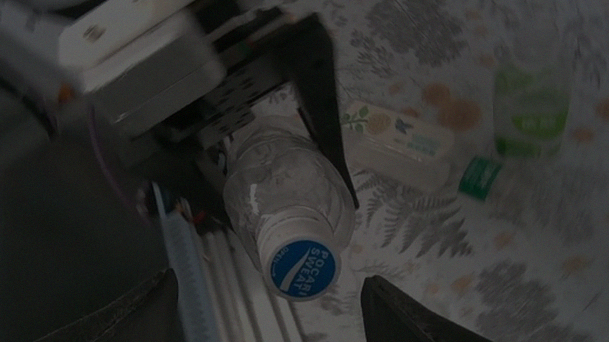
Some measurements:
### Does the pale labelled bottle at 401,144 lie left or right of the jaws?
Right.

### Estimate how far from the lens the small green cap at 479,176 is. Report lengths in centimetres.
Approx. 43.1 cm.

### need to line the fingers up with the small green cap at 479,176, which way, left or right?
Right.

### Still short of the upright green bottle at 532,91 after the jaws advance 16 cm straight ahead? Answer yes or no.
Yes.

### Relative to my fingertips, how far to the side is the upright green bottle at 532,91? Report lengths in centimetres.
Right by 20.6 cm.

